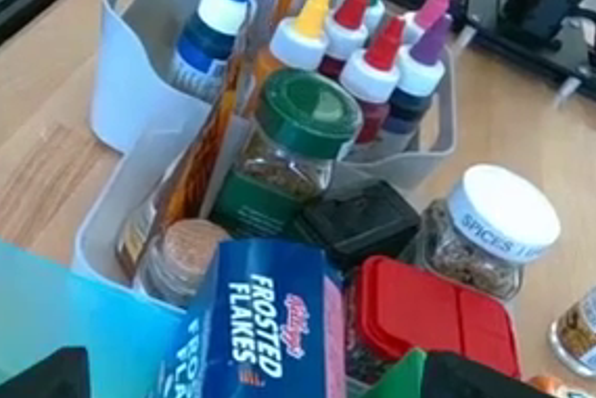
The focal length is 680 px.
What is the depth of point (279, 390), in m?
0.15
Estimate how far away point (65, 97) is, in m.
0.41
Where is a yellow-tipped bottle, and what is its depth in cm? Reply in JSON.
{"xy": [298, 45], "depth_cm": 33.3}
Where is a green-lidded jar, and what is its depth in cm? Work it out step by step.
Pixel: (308, 118)
Edges: (248, 141), (328, 181)
Size in the image = √((328 - 248)² + (181 - 141)²) = 89 px
Actual size ≈ 3.8 cm
Depth = focal length × actual size / size in the image = 680 × 3.8 / 89 = 29.0 cm
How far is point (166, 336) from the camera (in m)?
0.25
